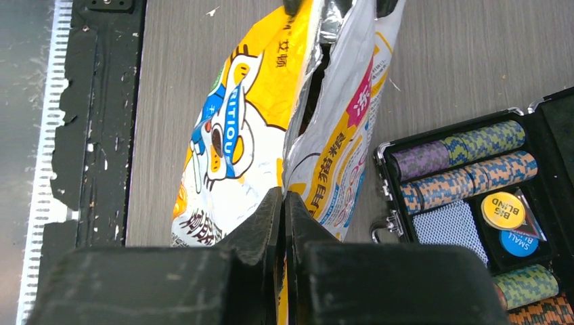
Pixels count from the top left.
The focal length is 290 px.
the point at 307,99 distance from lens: 14.9 cm.
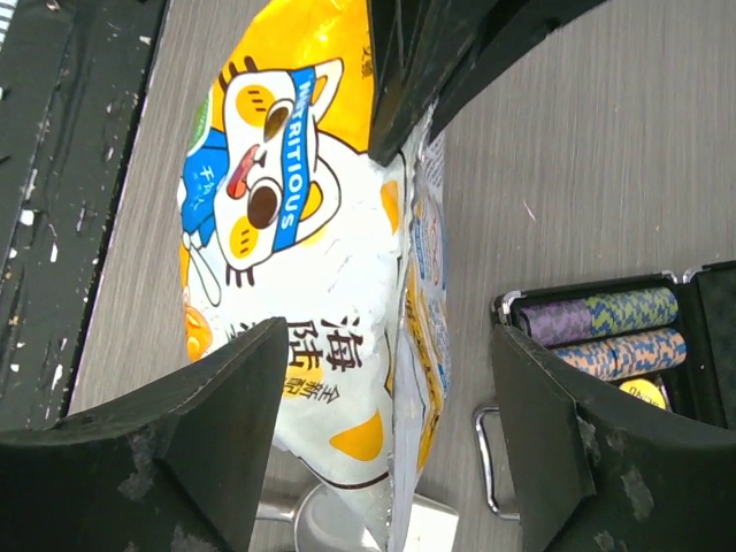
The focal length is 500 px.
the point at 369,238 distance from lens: 21.8 cm.
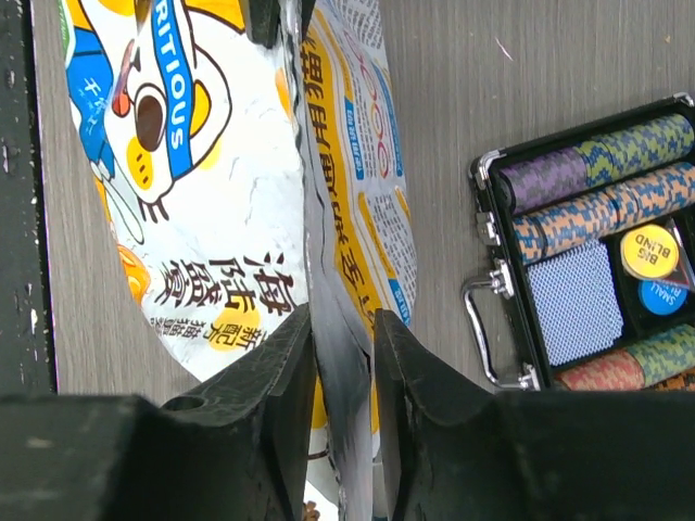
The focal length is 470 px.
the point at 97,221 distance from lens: 36.3 cm.
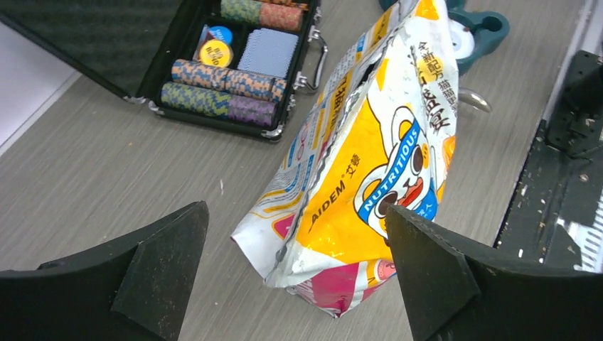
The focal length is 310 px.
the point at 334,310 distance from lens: 34.9 cm.
